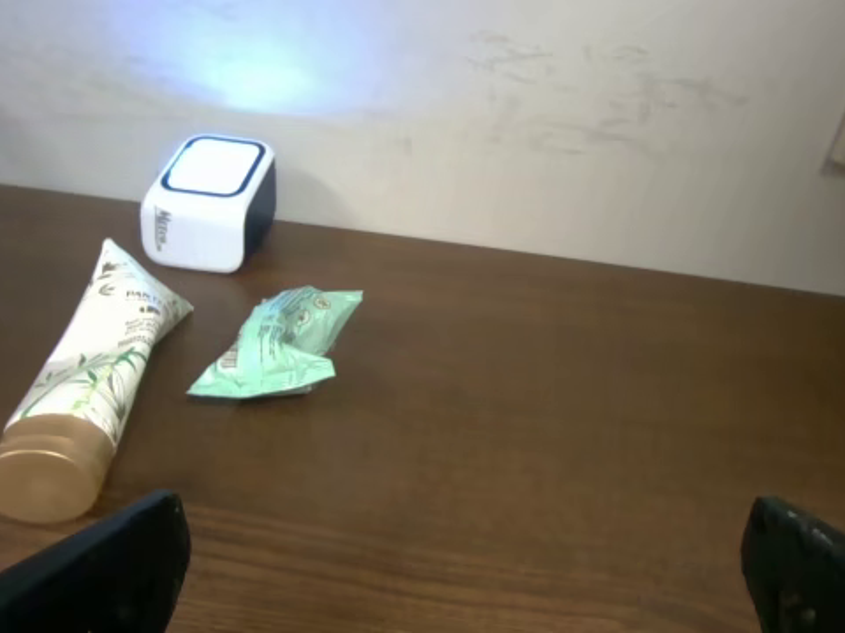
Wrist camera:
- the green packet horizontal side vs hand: Left
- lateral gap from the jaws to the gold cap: 0.194 metres to the left
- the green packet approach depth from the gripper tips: 0.234 metres
